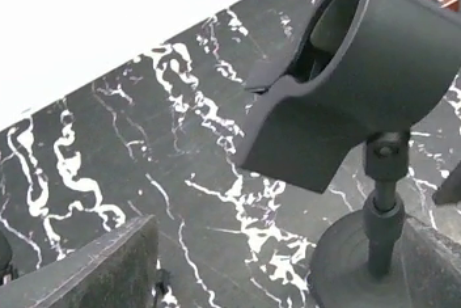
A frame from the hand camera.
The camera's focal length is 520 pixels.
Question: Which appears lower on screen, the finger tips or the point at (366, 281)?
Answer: the point at (366, 281)

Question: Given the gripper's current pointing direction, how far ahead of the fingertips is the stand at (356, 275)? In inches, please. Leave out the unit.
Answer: 4.7

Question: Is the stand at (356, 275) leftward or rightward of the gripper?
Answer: right

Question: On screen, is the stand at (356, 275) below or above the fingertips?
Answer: below

